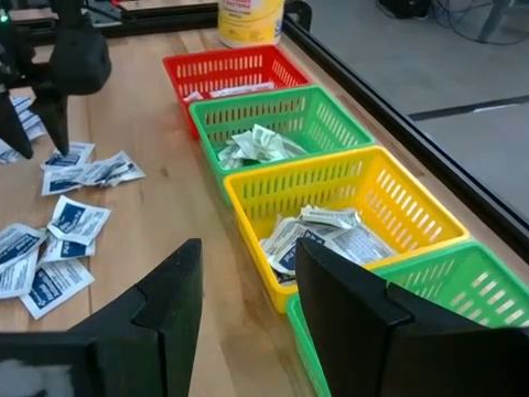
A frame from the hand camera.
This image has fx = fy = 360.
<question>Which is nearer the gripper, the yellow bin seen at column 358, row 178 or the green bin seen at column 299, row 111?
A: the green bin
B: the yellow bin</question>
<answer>B: the yellow bin</answer>
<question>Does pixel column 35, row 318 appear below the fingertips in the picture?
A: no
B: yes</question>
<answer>B: yes</answer>
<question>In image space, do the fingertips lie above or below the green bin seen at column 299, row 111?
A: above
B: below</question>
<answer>B: below</answer>
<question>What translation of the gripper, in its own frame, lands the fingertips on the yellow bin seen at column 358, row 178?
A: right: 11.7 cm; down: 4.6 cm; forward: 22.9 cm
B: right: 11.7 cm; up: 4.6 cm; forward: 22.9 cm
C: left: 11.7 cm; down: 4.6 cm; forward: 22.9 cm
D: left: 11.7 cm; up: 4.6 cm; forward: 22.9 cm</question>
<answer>A: right: 11.7 cm; down: 4.6 cm; forward: 22.9 cm</answer>
